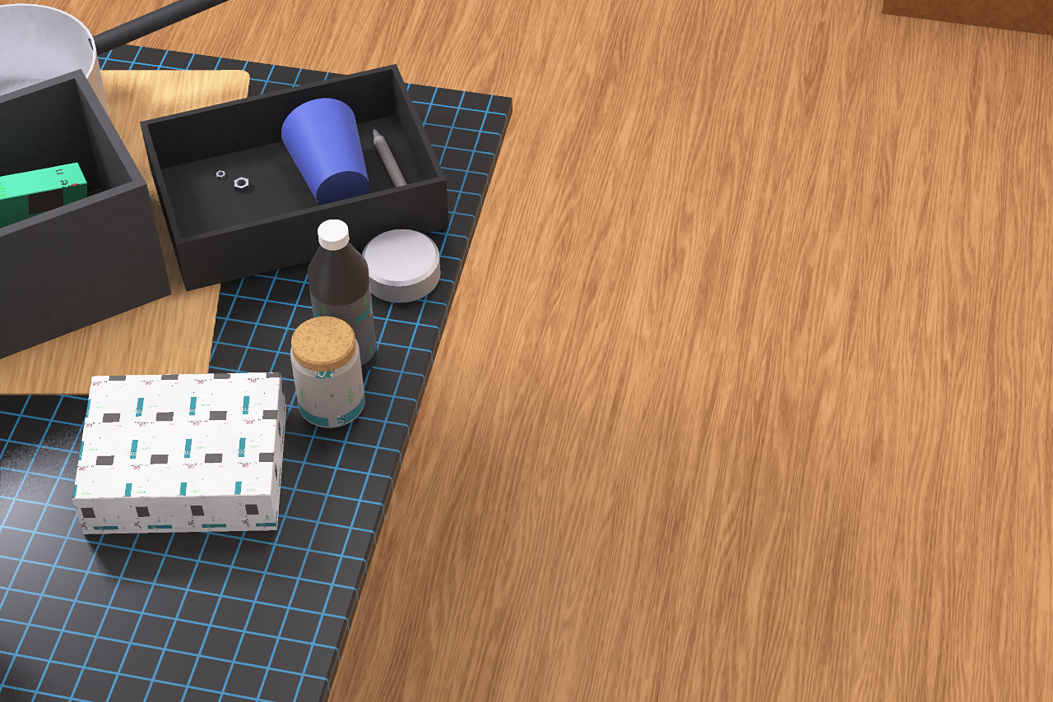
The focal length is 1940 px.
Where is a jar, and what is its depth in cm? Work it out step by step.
Location: (327, 371)
Edge pixels: (320, 316), (334, 426)
Apparent size = sqrt((334 - 320)^2 + (426 - 316)^2) = 111 px
True size: about 11.7 cm
Depth = focal length * true size / apparent size = 1940 * 11.7 / 111 = 204.5 cm
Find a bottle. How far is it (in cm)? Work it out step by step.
Location: (343, 287)
Edge pixels: (311, 301), (370, 294)
Apparent size = sqrt((370 - 311)^2 + (301 - 294)^2) = 59 px
True size: about 6.0 cm
Depth = focal length * true size / apparent size = 1940 * 6.0 / 59 = 197.3 cm
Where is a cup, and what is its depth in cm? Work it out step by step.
Location: (327, 150)
Edge pixels: (311, 100), (335, 201)
Apparent size = sqrt((335 - 311)^2 + (201 - 100)^2) = 104 px
True size: about 12.2 cm
Depth = focal length * true size / apparent size = 1940 * 12.2 / 104 = 227.6 cm
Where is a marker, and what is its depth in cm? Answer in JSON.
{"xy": [388, 159], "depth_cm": 222.5}
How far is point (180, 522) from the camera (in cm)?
190.4
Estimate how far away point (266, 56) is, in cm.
347.9
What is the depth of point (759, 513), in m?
2.83
